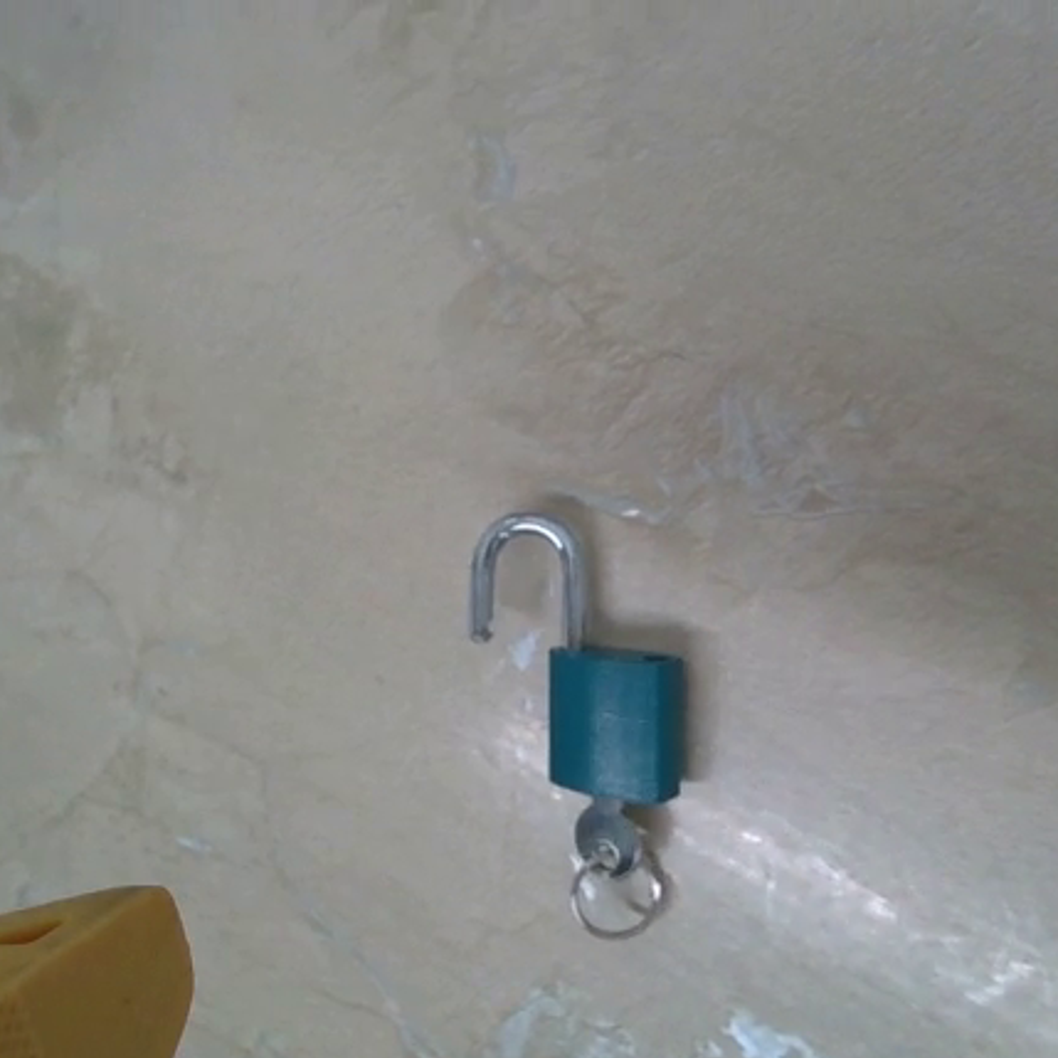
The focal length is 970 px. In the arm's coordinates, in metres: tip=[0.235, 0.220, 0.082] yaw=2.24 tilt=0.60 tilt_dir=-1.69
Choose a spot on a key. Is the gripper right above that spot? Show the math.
Key: pixel (612, 852)
Spot straight below the gripper: (863, 792)
Gap right in the picture ≈ -0.043 m
Gap up in the picture ≈ -0.014 m
Picture right, in the arm's axes = (cos(yaw), sin(yaw)) = (cos(2.24), sin(2.24)) = (-0.620, 0.784)
Picture up, in the arm's axes = (-sin(yaw), cos(yaw)) = (-0.784, -0.620)
Move = gap right × picture right + gap up × picture up = -0.043 × (-0.620, 0.784) + (-0.014) × (-0.784, -0.620) = (0.038, -0.025) m
Goal = tip + move = (0.235, 0.220) + (0.038, -0.025) = (0.273, 0.195) m
Distance to move = √(0.038² + (-0.025)²) = 0.045 m
Lined up (within 0.02 m)? 0.045 ≥ 0.02, so no
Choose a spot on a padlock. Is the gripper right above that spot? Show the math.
Padlock: pixel (615, 721)
Spot straight below the gripper: (863, 792)
Gap right in the picture ≈ -0.039 m
Gap up in the picture ≈ 0.010 m
Picture right, in the arm's axes = (cos(yaw), sin(yaw)) = (cos(2.24), sin(2.24)) = (-0.620, 0.784)
Picture up, in the arm's axes = (-sin(yaw), cos(yaw)) = (-0.784, -0.620)
Move = gap right × picture right + gap up × picture up = -0.039 × (-0.620, 0.784) + 0.010 × (-0.784, -0.620) = (0.016, -0.037) m
Goal = tip + move = (0.235, 0.220) + (0.016, -0.037) = (0.251, 0.183) m
Distance to move = √(0.016² + (-0.037)²) = 0.040 m
Lined up (within 0.02 m)? 0.040 ≥ 0.02, so no
